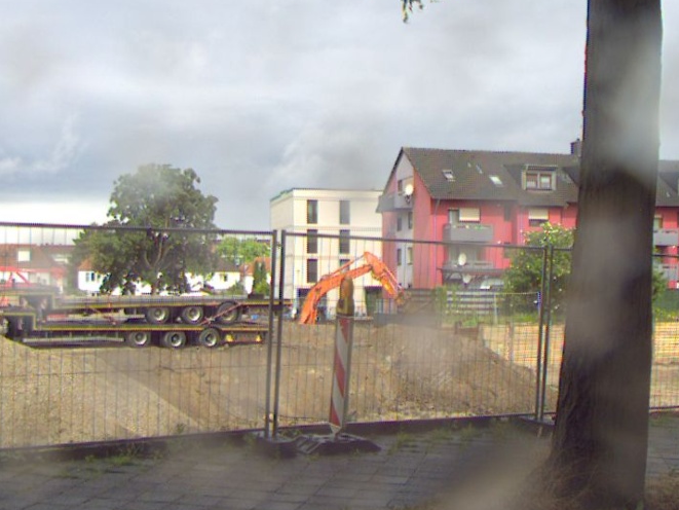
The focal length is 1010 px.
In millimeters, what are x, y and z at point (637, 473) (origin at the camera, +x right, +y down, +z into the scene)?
(2316, 1646, 8021)

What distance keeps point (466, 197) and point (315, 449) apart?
72.0 meters

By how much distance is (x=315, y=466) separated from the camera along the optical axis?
31.0ft

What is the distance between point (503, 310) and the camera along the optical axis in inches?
2500

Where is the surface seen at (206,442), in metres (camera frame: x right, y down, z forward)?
(-1.23, 1.67, 9.24)

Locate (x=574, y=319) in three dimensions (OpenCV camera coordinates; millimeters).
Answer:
(1571, 423, 6925)

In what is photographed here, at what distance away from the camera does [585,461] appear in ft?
22.5

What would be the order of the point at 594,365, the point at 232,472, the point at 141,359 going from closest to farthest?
1. the point at 594,365
2. the point at 232,472
3. the point at 141,359

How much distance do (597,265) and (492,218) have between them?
74.8 metres

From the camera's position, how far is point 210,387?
34524mm

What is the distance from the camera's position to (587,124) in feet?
23.1

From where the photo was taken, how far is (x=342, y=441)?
378 inches

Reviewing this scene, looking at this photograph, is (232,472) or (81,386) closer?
(232,472)

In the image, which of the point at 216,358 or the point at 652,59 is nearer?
the point at 652,59

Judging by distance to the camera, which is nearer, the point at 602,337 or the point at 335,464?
the point at 602,337

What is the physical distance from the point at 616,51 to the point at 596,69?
0.55 ft

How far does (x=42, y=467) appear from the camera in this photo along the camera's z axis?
7977 mm

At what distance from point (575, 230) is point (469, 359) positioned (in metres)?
33.4

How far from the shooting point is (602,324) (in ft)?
22.6

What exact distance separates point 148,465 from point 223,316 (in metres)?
29.8

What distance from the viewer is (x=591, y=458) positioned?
6.85 meters

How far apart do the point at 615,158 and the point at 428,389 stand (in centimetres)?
3131

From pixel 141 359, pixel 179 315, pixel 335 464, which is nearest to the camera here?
pixel 335 464
